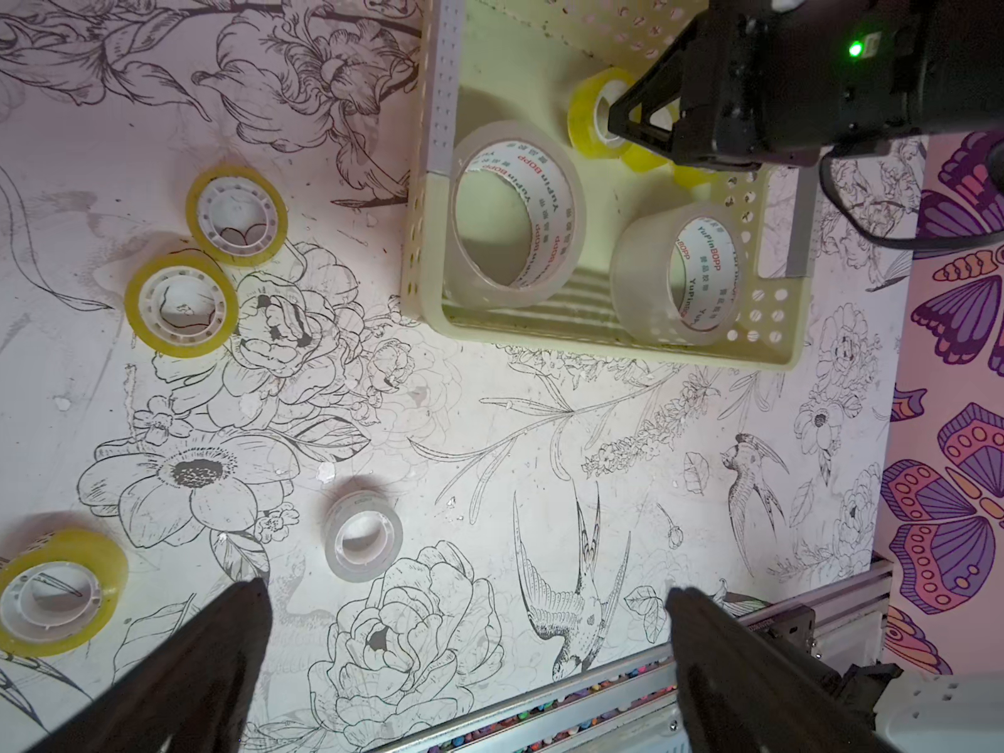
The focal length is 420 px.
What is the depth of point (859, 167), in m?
0.463
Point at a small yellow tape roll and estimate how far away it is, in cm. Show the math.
Location: (50, 597)
Edges: (22, 552), (89, 638)
Size in the image = √((89 − 22)² + (638 − 552)²) = 109 px
True size ≈ 4.9 cm
Distance = focal length × true size / size in the image = 420 × 4.9 / 109 = 18.9 cm
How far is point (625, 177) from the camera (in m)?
0.325
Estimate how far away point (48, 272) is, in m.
0.196
